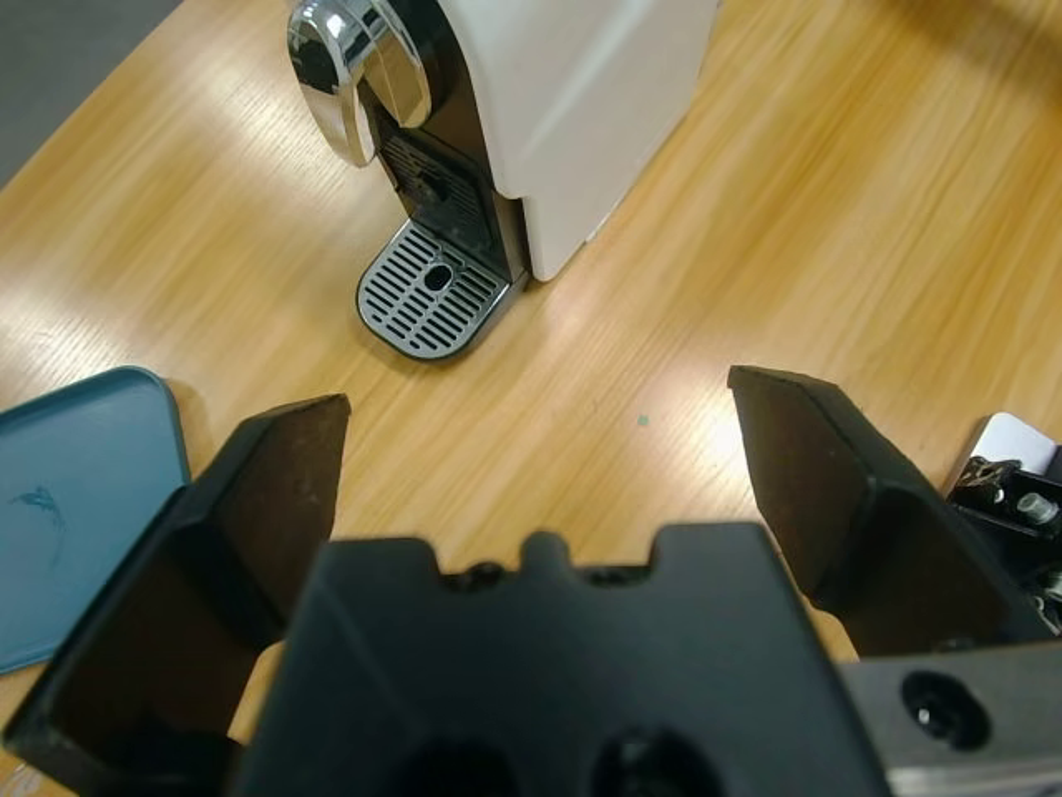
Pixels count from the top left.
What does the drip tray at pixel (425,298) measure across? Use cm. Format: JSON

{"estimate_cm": 8.3}

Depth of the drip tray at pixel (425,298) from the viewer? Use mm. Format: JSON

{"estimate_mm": 310}

